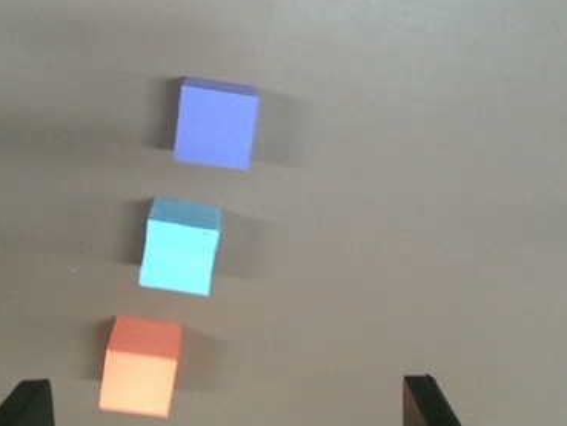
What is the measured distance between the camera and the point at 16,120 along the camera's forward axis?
0.499 meters

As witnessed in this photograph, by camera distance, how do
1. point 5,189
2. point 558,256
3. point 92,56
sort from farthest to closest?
point 558,256 > point 5,189 > point 92,56

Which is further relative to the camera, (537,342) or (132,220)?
(537,342)

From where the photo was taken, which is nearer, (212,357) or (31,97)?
(31,97)

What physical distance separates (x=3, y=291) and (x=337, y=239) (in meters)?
0.315

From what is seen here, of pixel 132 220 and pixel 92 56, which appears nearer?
pixel 92 56

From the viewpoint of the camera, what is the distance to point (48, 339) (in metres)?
0.575

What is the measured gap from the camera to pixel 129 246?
21.58 inches

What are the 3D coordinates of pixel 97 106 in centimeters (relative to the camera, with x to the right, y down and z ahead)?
(-15.9, -9.1, 50.0)

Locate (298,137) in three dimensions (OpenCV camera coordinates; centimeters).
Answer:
(1.3, -6.7, 52.3)

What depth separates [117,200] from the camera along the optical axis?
20.94 inches

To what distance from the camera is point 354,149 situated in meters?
0.531

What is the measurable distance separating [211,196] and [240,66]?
0.119m

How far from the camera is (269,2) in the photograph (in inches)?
18.90

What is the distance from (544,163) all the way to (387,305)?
198 millimetres

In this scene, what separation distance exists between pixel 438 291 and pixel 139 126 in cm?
32.4

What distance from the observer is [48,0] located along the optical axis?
46.6 cm

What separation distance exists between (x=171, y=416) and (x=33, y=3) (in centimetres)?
41.4

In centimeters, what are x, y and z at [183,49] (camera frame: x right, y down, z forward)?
(-8.4, -13.7, 48.8)

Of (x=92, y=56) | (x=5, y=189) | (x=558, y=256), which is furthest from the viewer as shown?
(x=558, y=256)

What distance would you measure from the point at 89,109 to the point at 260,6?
17.0cm

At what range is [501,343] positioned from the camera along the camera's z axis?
0.615 m

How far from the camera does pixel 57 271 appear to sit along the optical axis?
21.68 inches
